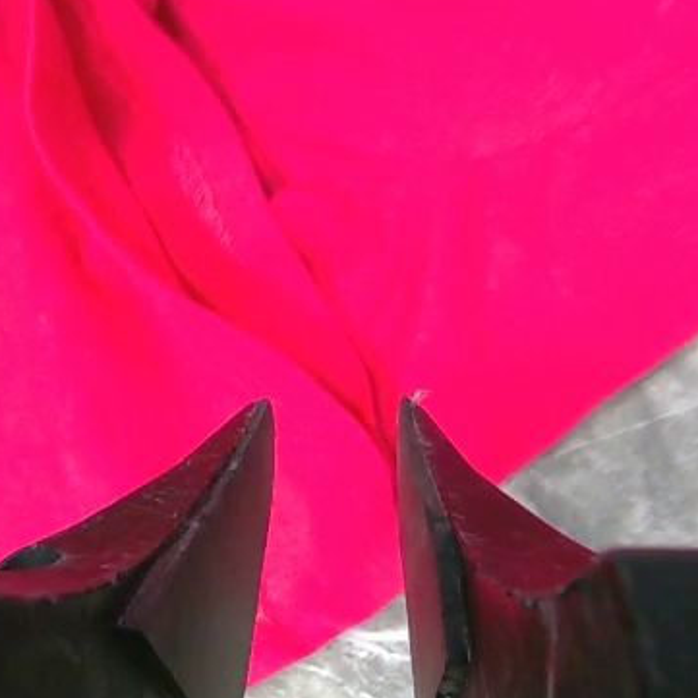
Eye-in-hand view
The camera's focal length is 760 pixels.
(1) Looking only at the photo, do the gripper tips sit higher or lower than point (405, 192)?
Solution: lower
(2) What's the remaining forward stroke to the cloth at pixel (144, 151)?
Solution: 10.2 cm
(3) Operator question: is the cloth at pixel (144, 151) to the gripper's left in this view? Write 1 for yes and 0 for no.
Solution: 1
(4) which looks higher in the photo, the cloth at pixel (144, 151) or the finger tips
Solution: the cloth at pixel (144, 151)
